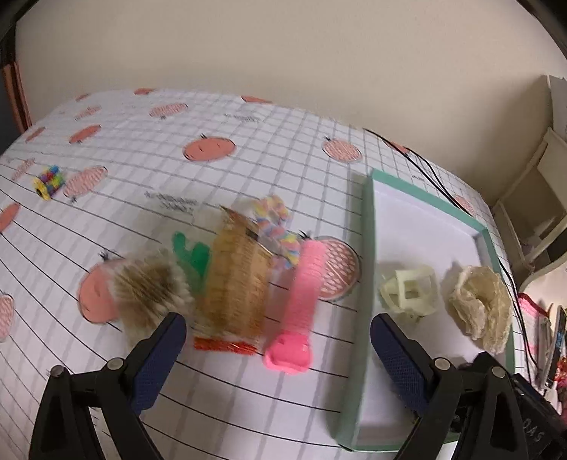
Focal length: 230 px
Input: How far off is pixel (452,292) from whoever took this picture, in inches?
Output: Estimated at 8.2 inches.
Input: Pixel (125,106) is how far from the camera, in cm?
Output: Pixel (125,106) sits about 36.6 centimeters away.
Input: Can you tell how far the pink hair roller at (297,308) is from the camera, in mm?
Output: Somewhere near 154 millimeters.
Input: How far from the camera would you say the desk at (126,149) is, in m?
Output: Around 0.272 meters.
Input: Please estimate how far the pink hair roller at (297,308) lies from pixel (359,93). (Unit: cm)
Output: Just about 44.1 centimeters.
